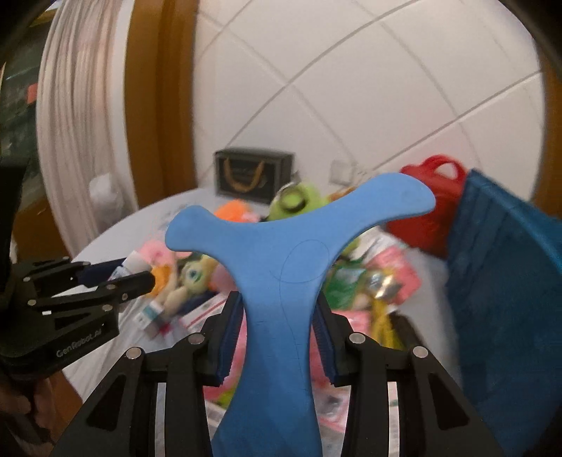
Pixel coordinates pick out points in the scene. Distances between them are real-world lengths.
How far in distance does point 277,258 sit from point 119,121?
4.887ft

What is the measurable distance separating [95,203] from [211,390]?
1419 millimetres

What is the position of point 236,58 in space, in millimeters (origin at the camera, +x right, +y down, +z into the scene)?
(-156, -666, 581)

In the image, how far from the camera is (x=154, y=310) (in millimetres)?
319

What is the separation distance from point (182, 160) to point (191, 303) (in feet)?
2.20

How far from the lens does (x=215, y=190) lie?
81.4cm

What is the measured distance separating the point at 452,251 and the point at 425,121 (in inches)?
16.25

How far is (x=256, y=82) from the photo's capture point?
617 mm

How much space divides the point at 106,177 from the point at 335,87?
140.7 cm

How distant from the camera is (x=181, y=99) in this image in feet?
2.17

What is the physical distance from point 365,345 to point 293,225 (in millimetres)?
77

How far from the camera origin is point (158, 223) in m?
0.63

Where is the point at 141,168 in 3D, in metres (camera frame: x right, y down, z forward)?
(-0.616, -0.319, 0.795)

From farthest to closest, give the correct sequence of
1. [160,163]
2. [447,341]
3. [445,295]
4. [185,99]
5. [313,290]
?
[160,163], [185,99], [445,295], [447,341], [313,290]

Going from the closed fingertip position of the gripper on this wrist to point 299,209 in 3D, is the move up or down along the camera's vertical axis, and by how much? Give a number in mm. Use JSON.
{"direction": "up", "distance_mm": 96}

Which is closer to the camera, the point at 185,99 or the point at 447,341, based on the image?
the point at 447,341

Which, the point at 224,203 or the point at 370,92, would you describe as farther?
the point at 224,203

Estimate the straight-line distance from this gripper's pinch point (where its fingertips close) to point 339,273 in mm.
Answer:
221

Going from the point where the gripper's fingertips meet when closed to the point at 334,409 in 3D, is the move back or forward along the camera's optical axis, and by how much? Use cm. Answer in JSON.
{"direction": "forward", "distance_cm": 6.1}

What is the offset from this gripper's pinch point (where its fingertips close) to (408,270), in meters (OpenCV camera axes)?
(0.281, 0.031, 0.279)

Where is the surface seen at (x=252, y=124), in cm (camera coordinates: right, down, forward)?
(-9.7, -42.0, 71.4)

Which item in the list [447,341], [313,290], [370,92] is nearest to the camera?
[313,290]

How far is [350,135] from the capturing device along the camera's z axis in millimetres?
612

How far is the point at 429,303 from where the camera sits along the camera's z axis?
0.39 metres

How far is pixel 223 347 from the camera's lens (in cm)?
7.5

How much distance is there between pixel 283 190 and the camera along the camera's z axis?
0.45 m

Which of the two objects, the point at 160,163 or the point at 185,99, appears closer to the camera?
the point at 185,99
